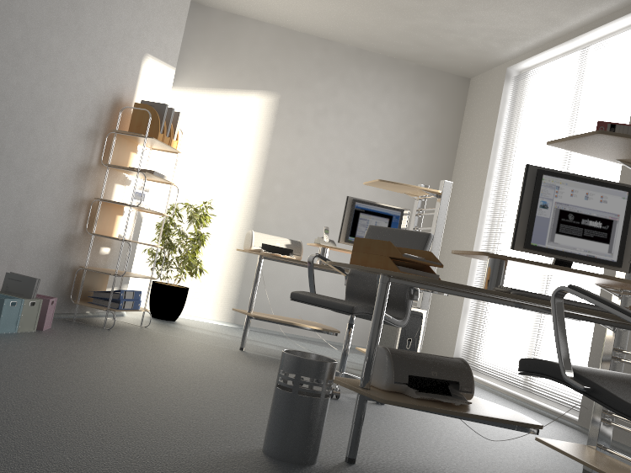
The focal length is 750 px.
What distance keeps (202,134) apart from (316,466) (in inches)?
196

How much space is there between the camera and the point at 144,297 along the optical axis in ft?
23.1

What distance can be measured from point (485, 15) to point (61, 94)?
339 centimetres

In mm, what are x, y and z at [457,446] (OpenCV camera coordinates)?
(672, 992, 3568)

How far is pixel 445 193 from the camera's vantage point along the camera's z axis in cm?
576

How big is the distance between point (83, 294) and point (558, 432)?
337 centimetres

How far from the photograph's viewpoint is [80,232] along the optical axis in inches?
211

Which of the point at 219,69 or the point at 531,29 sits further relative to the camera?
the point at 219,69

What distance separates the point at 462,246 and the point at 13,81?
4423mm

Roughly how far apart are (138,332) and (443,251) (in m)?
3.49

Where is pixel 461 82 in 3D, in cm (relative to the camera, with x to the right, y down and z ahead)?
(153, -162, 782)

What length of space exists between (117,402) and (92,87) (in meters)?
2.81

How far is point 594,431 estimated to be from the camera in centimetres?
347

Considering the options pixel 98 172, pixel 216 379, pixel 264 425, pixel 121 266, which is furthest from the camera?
pixel 121 266

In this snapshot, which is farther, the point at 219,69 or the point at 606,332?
the point at 219,69

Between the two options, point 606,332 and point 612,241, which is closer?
point 612,241

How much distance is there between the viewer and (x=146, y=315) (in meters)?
6.65

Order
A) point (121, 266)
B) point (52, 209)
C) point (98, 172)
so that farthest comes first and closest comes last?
point (121, 266) → point (98, 172) → point (52, 209)

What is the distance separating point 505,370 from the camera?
20.9ft

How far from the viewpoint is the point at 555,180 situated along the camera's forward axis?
320 cm

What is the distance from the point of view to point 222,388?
12.5 feet

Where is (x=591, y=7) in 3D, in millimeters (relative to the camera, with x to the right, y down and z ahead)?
(2040, -1695, 5491)

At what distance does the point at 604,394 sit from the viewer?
211 centimetres
